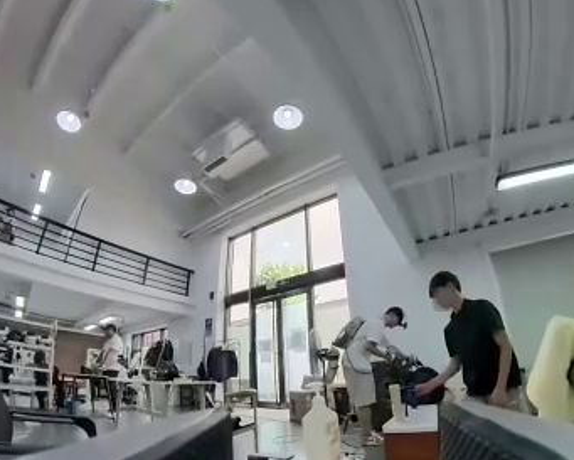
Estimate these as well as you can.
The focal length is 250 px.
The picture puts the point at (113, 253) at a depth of 528 centimetres.
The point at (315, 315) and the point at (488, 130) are 415 centimetres apart.
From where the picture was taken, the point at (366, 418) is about 220 centimetres away.
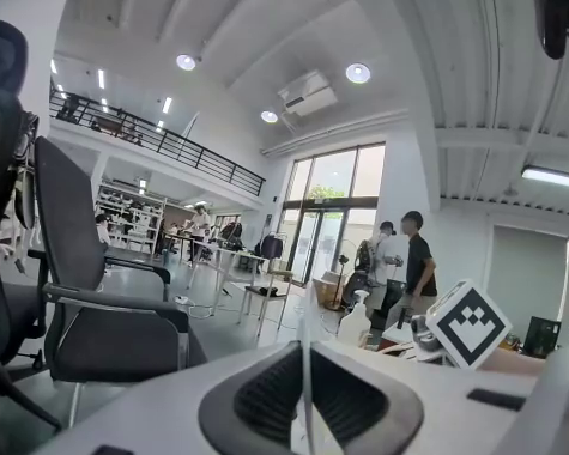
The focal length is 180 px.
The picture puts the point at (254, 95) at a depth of 504 centimetres.
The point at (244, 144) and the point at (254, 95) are 166 centimetres apart.
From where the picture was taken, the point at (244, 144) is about 616 centimetres away.
